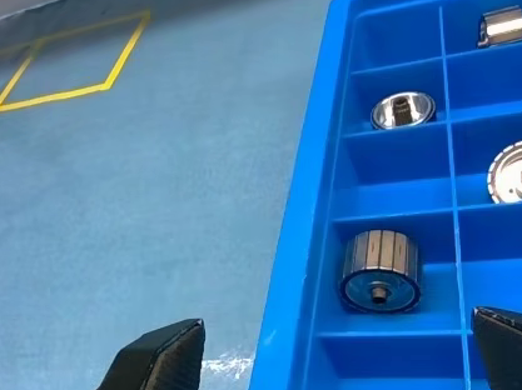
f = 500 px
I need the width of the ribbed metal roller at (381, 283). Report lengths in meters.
Looks like 0.031 meters.

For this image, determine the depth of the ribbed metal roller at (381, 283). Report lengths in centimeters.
20.1 centimeters.

